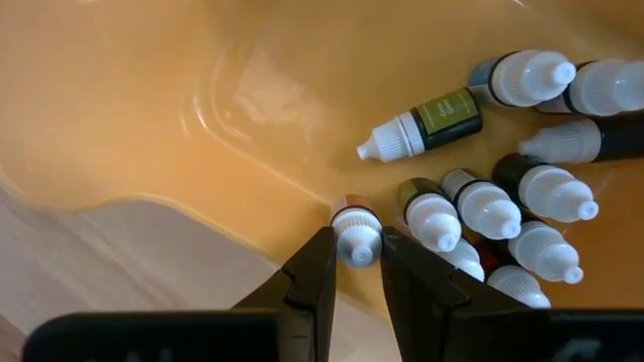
Looking at point column 249, row 212 and the small white-capped bottle near column 356, row 235, what sits nearer the lens is the small white-capped bottle near column 356, row 235.
For point column 62, row 196 versus point column 295, row 329, closer to the camera is point column 295, row 329.
Looking at point column 351, row 260 and point column 465, row 63, what sits nearer the lens is point column 351, row 260.
Point column 77, row 188 sits 0.089 metres from the camera.
From the viewpoint of this photo, point column 457, row 270 is 0.072 metres away.
The vector from point column 351, row 260 to the small white-capped bottle near column 356, row 235 has a length of 0.008 metres.
